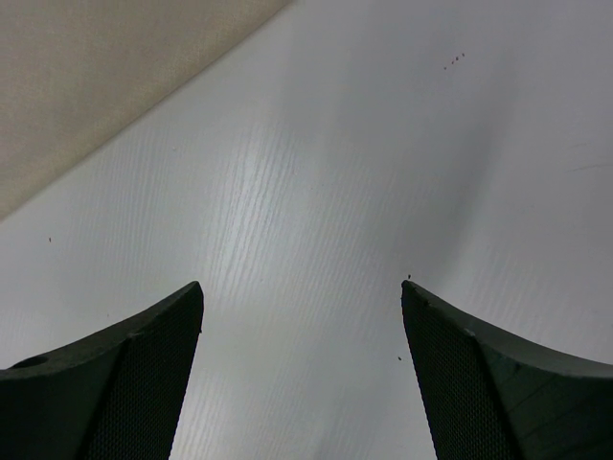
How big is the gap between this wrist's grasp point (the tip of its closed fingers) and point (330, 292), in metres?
0.12

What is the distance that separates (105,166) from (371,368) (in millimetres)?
255

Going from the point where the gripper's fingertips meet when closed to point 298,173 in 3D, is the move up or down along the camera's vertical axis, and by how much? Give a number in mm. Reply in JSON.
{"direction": "up", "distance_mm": 60}

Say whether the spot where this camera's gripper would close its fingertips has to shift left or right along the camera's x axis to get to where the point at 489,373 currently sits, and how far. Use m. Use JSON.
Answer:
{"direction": "right", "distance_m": 0.041}

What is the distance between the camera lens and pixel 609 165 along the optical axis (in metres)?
0.21

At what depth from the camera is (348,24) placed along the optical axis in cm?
23.1

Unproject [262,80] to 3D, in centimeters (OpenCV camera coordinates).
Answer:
(-2.8, -10.1, 25.0)

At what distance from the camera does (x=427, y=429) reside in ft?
0.87

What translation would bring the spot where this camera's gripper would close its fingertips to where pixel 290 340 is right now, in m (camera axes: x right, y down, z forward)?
(-0.009, 0.061, 0.131)

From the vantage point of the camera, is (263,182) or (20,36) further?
(20,36)

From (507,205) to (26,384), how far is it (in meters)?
0.24

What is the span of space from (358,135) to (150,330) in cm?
18.5

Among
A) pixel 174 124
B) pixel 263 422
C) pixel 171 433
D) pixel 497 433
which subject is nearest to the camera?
pixel 497 433

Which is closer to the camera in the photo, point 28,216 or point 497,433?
point 497,433

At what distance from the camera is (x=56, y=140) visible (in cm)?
29.7

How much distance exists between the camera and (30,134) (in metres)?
0.30

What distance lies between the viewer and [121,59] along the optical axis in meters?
0.27

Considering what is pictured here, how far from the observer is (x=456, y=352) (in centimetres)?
9.5

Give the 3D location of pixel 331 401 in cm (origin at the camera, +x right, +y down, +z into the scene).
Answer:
(2.0, 12.8, 28.1)

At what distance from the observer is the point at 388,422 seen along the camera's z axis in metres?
0.27

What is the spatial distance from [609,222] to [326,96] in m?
0.19

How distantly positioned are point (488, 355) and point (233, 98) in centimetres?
23.1

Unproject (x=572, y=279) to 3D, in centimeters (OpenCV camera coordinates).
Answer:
(16.4, 3.0, 22.6)

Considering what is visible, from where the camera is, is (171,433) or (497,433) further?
(171,433)

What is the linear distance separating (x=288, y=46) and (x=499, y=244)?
0.18 meters

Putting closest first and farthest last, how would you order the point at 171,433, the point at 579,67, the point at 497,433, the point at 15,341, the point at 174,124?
the point at 497,433 < the point at 171,433 < the point at 579,67 < the point at 174,124 < the point at 15,341

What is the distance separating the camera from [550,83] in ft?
0.69
